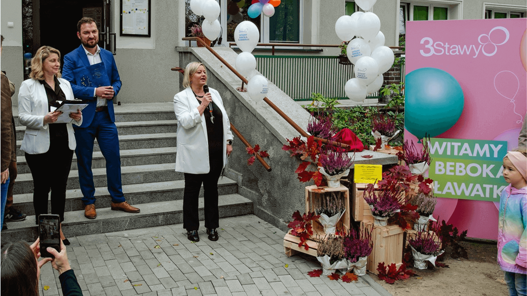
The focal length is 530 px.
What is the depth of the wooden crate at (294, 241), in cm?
486.3
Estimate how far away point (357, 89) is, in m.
6.105
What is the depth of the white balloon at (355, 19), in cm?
603.9
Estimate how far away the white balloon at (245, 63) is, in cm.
589.1
